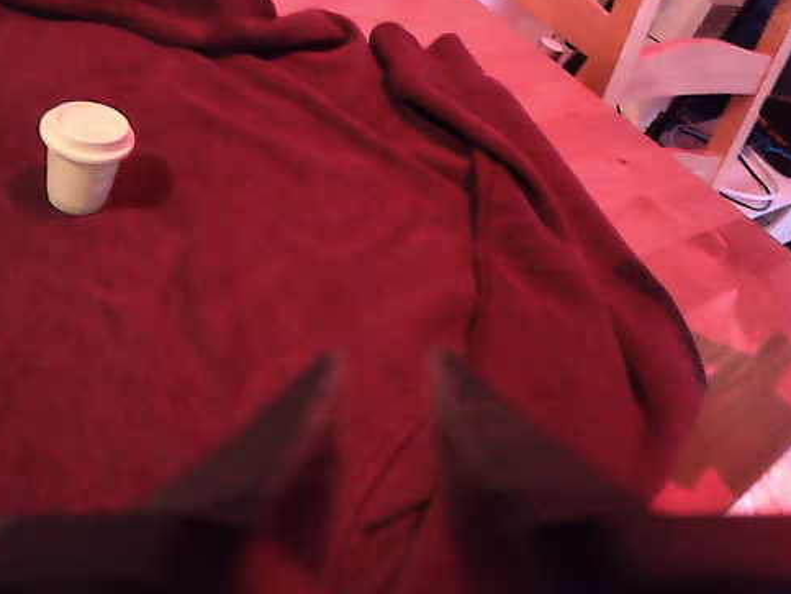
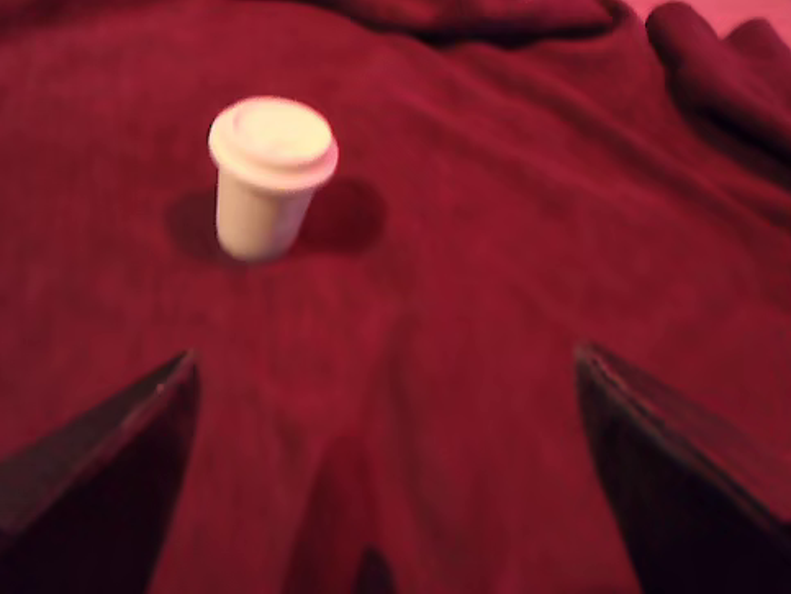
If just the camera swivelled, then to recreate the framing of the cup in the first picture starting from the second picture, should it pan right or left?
Right.
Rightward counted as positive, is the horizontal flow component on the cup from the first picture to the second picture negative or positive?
Positive.
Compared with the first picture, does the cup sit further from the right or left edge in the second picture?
Left.
